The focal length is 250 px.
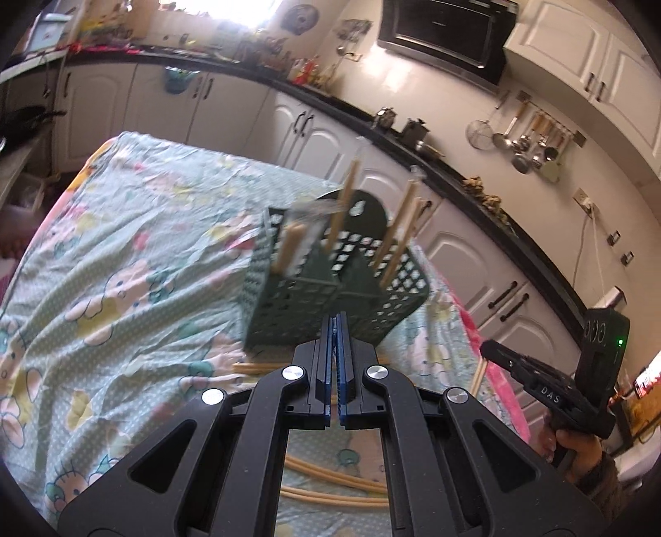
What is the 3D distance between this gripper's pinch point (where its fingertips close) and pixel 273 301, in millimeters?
85

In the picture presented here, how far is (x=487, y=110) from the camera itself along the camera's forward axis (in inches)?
38.77

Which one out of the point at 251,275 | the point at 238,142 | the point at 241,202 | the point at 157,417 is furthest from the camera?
the point at 238,142

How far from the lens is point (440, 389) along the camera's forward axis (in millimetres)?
312

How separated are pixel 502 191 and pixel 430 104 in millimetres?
650

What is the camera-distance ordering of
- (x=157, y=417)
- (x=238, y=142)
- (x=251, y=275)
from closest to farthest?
(x=157, y=417) < (x=251, y=275) < (x=238, y=142)

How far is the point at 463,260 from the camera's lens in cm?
76.1

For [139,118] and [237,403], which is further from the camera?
[139,118]

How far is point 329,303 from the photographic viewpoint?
22.2 centimetres

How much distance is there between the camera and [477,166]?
1111 mm

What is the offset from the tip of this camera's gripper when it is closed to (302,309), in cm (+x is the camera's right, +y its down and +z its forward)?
(-2.4, 0.6, 9.1)

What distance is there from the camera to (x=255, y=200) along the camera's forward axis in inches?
17.30

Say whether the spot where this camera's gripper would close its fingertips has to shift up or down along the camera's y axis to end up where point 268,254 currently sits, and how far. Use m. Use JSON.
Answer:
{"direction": "up", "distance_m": 0.041}

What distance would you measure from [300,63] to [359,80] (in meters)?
0.455

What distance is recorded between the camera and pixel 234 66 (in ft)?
3.641

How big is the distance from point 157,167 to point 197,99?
40.69 inches

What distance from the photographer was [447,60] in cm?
96.8

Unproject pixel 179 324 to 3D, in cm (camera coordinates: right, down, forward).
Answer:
(-15.0, 6.1, 21.8)

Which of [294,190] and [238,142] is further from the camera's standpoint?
[238,142]

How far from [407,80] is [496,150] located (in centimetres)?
71.4

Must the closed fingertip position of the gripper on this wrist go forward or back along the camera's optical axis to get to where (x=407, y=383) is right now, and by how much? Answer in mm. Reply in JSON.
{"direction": "back", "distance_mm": 58}

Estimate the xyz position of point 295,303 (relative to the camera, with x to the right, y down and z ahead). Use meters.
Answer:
(-0.029, 0.034, 0.211)

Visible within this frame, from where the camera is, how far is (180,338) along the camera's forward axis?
20.8cm

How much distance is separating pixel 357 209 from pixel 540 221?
4.062 ft

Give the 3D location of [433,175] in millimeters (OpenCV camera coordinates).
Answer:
(344, -292, 767)

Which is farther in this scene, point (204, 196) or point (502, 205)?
point (502, 205)

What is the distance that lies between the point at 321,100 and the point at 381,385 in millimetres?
1308
